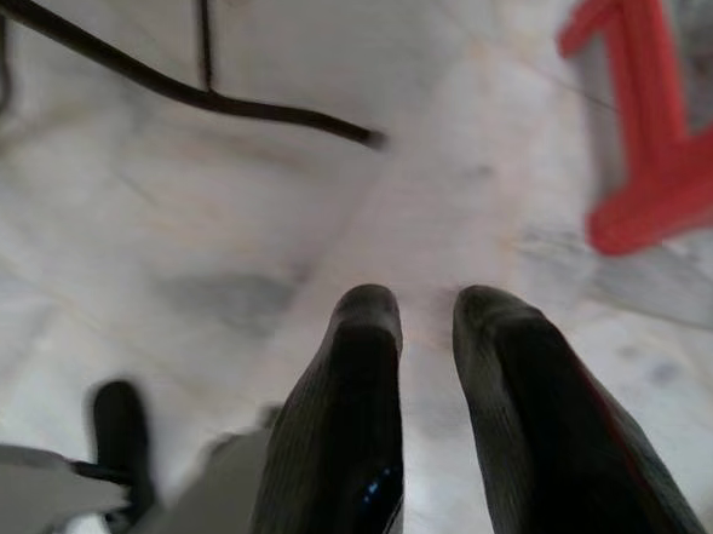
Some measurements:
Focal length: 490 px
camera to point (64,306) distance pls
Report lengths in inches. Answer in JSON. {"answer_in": 27.0}
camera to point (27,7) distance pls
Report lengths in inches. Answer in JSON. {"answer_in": 16.2}
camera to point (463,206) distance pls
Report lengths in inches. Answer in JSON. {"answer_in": 27.7}
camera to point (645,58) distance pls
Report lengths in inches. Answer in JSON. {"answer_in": 21.9}
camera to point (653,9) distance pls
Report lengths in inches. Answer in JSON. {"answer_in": 21.4}
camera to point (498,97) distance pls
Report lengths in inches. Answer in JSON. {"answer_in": 28.9}
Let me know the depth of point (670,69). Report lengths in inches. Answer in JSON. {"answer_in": 20.8}
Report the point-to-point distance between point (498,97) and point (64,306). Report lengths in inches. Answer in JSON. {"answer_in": 27.5}
